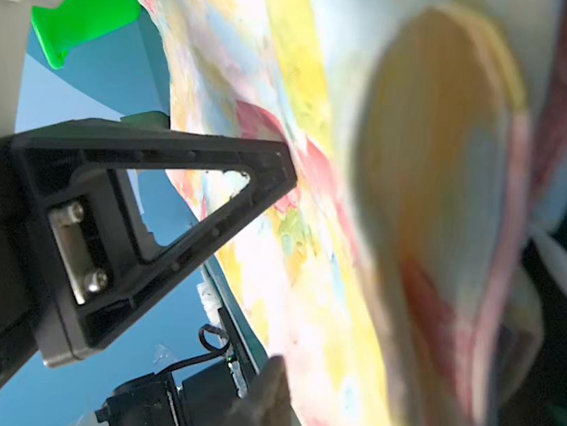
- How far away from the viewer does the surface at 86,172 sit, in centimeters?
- 15 centimeters
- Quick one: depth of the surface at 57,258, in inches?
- 6 inches
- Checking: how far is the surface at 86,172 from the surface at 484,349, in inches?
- 5 inches
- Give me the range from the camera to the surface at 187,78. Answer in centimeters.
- 22 centimeters
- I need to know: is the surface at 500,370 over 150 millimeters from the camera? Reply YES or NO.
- NO
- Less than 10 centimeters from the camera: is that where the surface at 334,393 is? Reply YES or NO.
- NO
